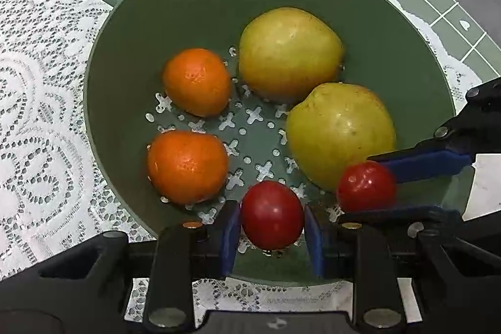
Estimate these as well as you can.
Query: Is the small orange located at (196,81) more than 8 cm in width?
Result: No.
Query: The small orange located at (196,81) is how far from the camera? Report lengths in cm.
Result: 21 cm.
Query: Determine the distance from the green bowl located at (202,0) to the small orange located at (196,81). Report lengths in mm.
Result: 54 mm.
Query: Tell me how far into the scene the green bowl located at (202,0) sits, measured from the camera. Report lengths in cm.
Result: 22 cm.
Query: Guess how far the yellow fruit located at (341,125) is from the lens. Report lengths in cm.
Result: 20 cm.
